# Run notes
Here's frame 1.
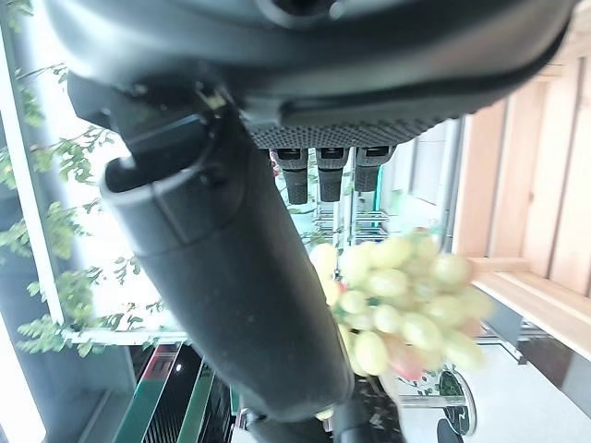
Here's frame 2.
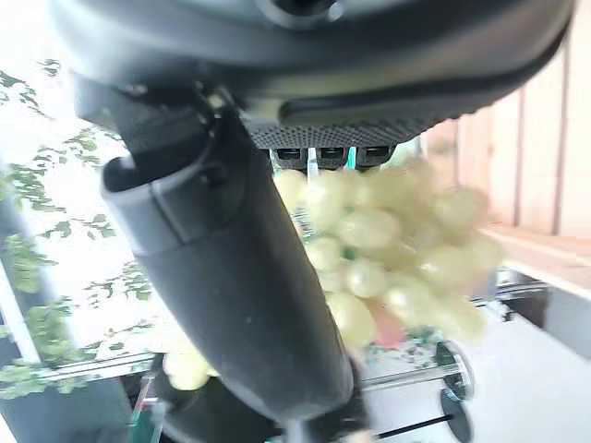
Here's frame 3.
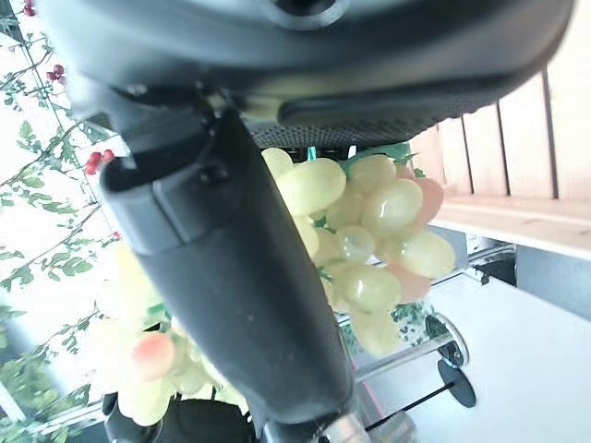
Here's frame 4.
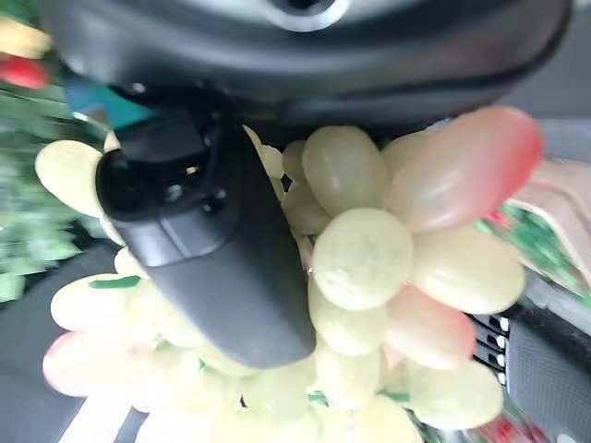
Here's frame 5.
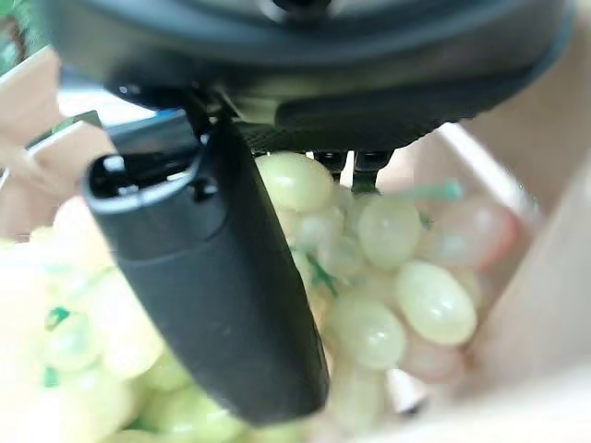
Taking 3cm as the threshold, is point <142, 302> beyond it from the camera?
Yes
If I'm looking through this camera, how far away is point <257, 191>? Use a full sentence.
The scene depth at point <257, 191> is 5.9cm.
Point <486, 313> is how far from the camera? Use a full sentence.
Point <486, 313> has a depth from the camera of 12.3cm.
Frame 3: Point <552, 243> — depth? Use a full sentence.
Seen from the camera, point <552, 243> lies at a depth of 26.5cm.
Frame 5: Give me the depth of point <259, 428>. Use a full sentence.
Point <259, 428> has a depth from the camera of 8.4cm.
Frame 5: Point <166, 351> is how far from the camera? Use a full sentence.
The camera sees point <166, 351> at a depth of 9.8cm.
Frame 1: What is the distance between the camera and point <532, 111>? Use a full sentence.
The photo places point <532, 111> at a depth of 42.9cm.
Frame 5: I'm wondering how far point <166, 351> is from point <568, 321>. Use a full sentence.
A string stretched from point <568, 321> to point <166, 351> would measure 14.1cm.
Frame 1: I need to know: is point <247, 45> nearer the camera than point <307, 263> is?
Yes
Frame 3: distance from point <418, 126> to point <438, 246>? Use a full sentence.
The Euclidean distance from point <418, 126> to point <438, 246> measures 5.2cm.
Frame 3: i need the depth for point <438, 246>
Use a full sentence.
Point <438, 246> has a depth from the camera of 10.9cm.
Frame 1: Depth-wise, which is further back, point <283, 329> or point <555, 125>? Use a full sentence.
Of point <283, 329> and point <555, 125>, the one with the larger depth is point <555, 125>.
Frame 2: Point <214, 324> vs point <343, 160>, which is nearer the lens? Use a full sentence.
Of point <214, 324> and point <343, 160>, the lower depth value goes to point <214, 324>.
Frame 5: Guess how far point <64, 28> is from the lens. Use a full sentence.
The scene depth at point <64, 28> is 4.1cm.
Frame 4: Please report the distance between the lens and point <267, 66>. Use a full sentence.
The distance between the lens and point <267, 66> is 5.1cm.
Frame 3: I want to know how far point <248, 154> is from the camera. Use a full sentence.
The range from the camera to point <248, 154> is 6.1cm.
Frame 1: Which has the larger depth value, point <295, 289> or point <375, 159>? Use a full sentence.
Depth comparison of point <295, 289> and point <375, 159>: the farther is point <375, 159>.
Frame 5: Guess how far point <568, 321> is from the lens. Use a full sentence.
Point <568, 321> has a depth from the camera of 9.4cm.
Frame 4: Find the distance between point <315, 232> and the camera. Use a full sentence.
The distance from the camera to point <315, 232> comes out to 8.9cm.
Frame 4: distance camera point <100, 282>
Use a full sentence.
In camera coordinates, point <100, 282> has a depth of 10.1cm.
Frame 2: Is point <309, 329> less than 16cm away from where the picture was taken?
Yes
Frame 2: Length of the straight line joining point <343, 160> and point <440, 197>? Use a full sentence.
The distance separating point <343, 160> and point <440, 197> is roughly 5.3cm.
